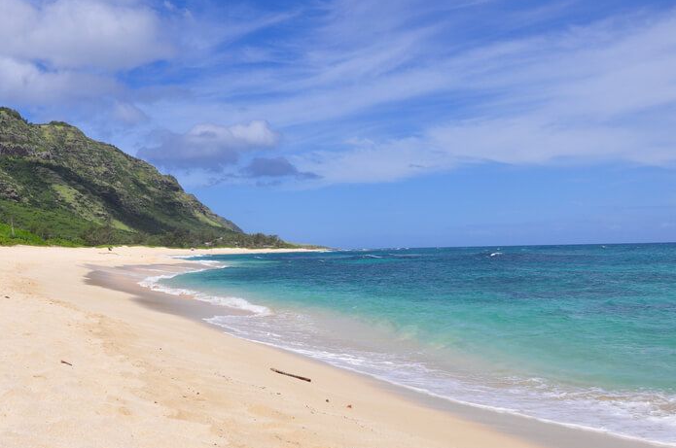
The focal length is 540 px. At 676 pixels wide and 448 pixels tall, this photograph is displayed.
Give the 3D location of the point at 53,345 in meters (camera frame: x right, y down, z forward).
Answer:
(-4.27, 1.82, 7.65)

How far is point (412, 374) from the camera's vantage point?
11.5 m

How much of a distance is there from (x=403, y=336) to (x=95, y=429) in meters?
12.4

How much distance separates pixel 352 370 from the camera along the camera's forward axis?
1136cm

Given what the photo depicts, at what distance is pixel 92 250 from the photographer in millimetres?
76242

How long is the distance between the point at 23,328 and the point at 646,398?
10672 millimetres

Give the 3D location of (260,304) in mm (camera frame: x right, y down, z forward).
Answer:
(-3421, 3554, 23301)

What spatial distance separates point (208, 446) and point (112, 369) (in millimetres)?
2965

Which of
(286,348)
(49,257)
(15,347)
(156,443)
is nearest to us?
(156,443)

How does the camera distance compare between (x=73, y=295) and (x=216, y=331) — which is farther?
(x=73, y=295)

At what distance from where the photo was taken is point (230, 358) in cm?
1021

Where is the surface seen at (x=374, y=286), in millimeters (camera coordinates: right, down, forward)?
(2236, 3934, 33982)

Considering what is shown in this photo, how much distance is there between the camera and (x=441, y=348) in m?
14.6

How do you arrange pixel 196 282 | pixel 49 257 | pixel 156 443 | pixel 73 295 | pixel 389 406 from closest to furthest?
pixel 156 443, pixel 389 406, pixel 73 295, pixel 196 282, pixel 49 257

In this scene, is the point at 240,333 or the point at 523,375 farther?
the point at 240,333

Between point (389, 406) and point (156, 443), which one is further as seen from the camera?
point (389, 406)

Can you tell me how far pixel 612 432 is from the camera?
793 cm

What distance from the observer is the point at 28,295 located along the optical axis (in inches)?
556

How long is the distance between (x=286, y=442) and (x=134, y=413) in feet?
5.20

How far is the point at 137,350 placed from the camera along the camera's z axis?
8838 millimetres

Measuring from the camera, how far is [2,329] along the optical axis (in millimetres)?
8004

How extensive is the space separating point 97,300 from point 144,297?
4.31m

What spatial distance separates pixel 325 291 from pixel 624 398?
21.5 m
